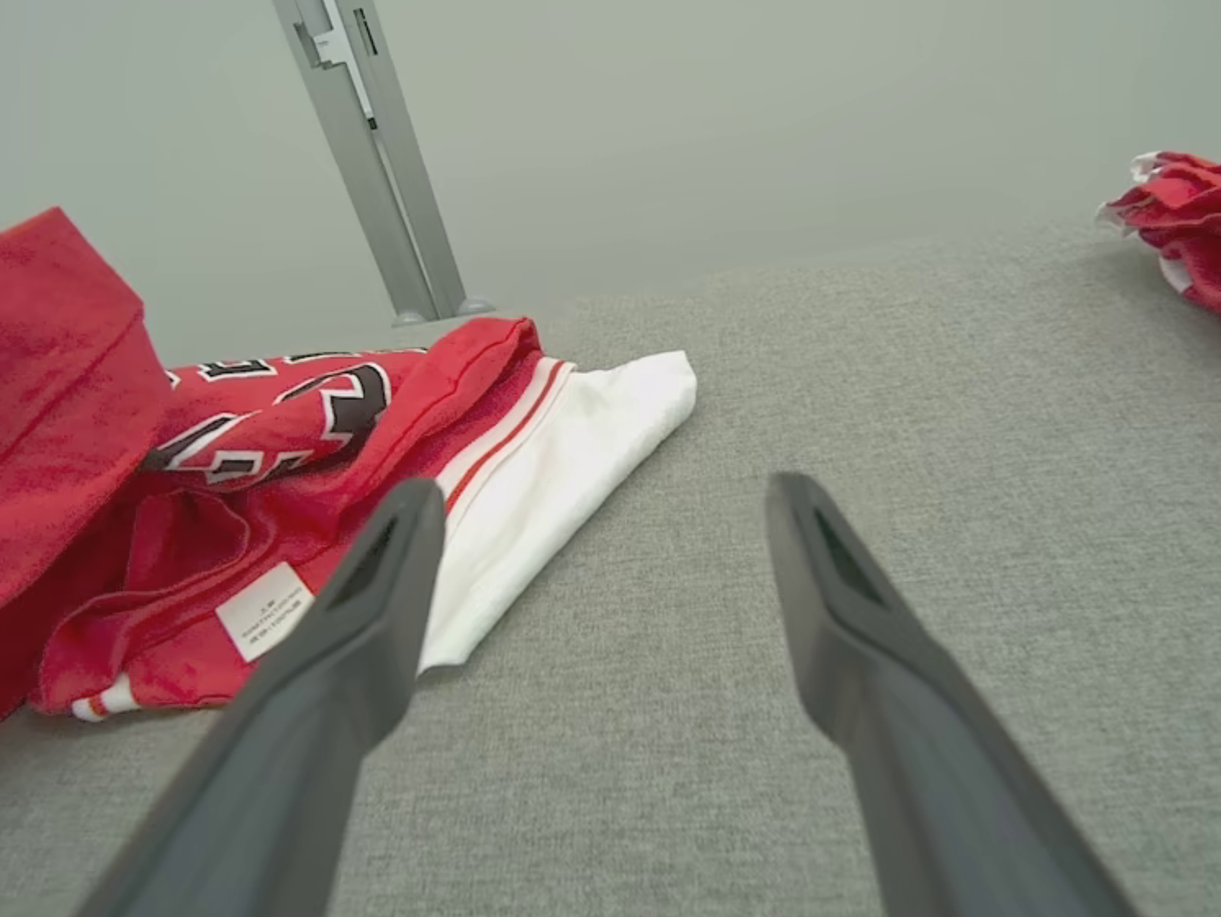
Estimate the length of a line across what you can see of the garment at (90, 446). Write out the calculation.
Actual size: about 13.9 cm
Opposite edges: (41, 216), (145, 704)
Size in pixels = sqrt((145 - 41)^2 + (704 - 216)^2) = 499 px
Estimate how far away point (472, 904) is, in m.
0.175
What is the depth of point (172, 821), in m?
0.062
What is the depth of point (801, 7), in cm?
63.1
